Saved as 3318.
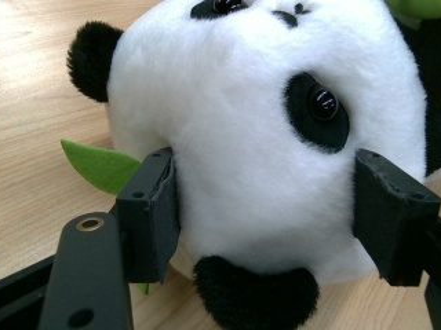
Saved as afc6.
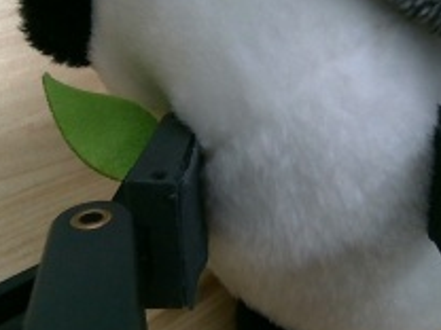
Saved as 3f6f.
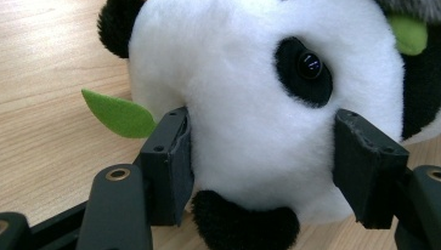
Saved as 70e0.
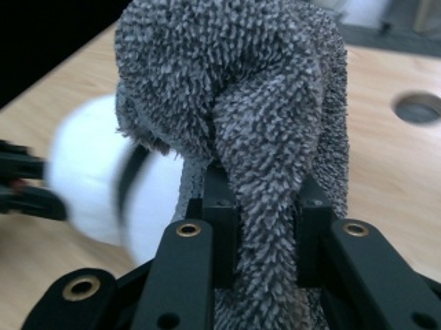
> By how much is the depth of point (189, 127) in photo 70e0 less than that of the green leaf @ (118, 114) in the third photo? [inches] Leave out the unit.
1.7
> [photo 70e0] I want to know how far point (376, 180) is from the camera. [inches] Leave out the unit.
10.3
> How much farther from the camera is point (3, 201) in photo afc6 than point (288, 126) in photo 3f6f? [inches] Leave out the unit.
1.7
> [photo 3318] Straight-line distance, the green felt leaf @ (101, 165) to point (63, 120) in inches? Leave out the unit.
2.6
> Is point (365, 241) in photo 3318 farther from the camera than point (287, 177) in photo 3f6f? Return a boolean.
false
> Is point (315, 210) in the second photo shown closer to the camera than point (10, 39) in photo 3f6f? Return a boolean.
true
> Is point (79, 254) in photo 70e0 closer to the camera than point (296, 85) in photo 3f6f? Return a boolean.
false
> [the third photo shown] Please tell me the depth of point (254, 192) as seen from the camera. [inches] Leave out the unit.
4.1
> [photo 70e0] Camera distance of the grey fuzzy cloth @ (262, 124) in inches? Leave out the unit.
3.1
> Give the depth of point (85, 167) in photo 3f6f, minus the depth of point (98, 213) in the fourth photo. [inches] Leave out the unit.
-3.4
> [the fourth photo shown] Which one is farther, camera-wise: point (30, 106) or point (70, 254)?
point (30, 106)
